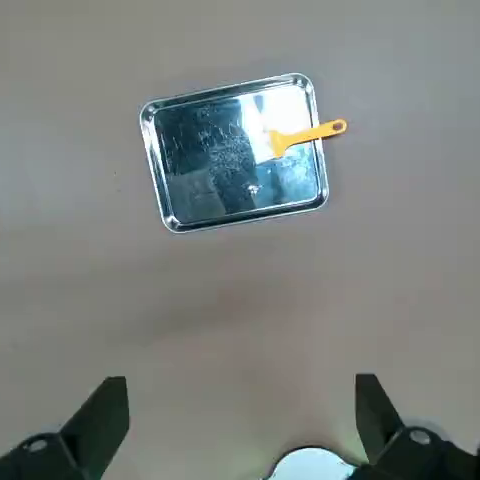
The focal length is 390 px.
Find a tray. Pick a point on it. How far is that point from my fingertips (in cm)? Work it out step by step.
Where the fingertips would meet: at (245, 377), depth ≈ 15.6 cm
Tray: at (217, 175), depth ≈ 61.4 cm
Forward = object depth - fingertip depth = 61.4 - 15.6 = 45.8 cm
Right of the fingertips ≈ -6.9 cm
Down from the fingertips ≈ -15.9 cm
Distance = √(forward² + right² + down²) = √(45.8² + (-6.9)² + (-15.9)²) = 49.0 cm
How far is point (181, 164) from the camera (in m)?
0.612
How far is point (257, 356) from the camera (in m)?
0.672
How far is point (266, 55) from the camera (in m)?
0.579
